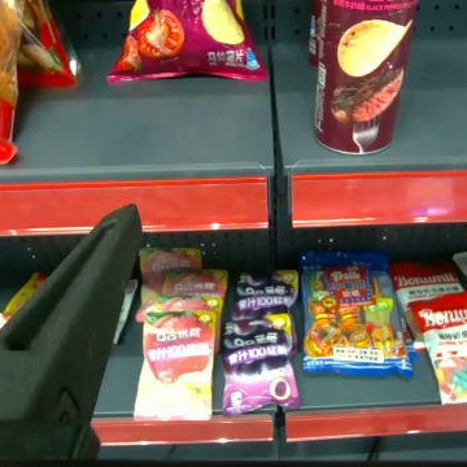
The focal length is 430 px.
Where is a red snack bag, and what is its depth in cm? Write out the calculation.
Location: (188, 38)
Endpoints: (125, 41), (252, 39)
Apparent span = √((252 - 125)² + (41 - 39)²) = 127 px
Real span ≈ 13.4 cm
Distance = focal length × real span / apparent span = 430 × 13.4 / 127 = 45.4 cm
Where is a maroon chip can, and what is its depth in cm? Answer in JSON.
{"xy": [363, 26], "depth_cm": 28.0}
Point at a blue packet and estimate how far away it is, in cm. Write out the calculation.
Location: (356, 344)
Endpoints: (305, 314), (400, 314)
Apparent span = 400 - 305 = 95 px
Real span ≈ 15.2 cm
Distance = focal length × real span / apparent span = 430 × 15.2 / 95 = 68.8 cm
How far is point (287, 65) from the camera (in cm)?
48.4
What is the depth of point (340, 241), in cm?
76.3
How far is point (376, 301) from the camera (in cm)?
68.5
